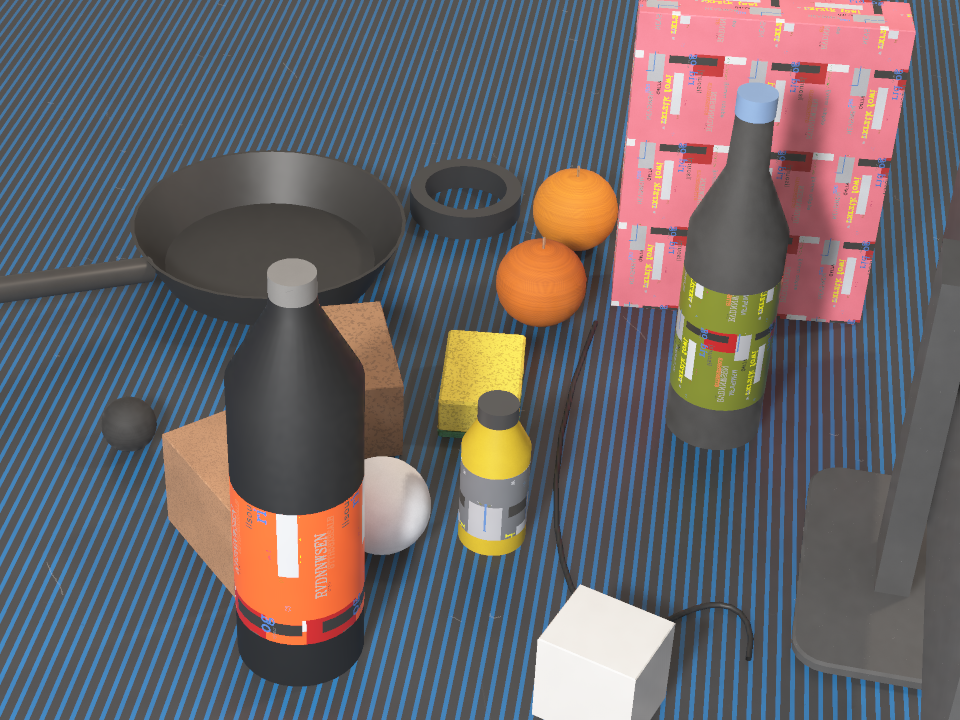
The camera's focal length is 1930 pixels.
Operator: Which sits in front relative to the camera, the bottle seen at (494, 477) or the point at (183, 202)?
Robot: The bottle seen at (494, 477).
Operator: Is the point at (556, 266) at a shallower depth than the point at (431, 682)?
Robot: No.
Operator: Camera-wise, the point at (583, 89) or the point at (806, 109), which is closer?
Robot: The point at (806, 109).
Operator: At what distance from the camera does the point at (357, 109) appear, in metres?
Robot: 1.95 meters.
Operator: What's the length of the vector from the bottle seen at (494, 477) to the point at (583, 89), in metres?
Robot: 0.72 meters.
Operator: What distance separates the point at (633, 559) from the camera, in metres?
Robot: 1.43 meters.
